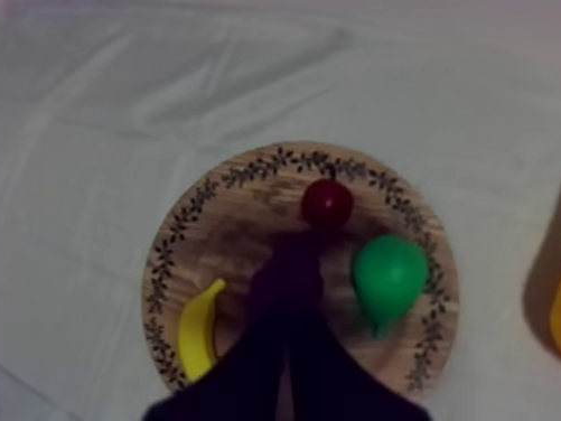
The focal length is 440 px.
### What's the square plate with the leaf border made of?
The plate is round, and looks like wood.

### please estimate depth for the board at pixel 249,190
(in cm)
Close to 43.5 cm.

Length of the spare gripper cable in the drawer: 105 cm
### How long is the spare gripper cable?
105 cm

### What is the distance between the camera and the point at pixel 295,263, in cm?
About 38.3 cm.

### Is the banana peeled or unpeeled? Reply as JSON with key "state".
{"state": "unpeeled"}

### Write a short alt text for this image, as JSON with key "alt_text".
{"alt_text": "Wrist camera view of toy fruit on a round wooden plate with a dark leafy border, on a pale cloth, with a dark gripper reaching in"}

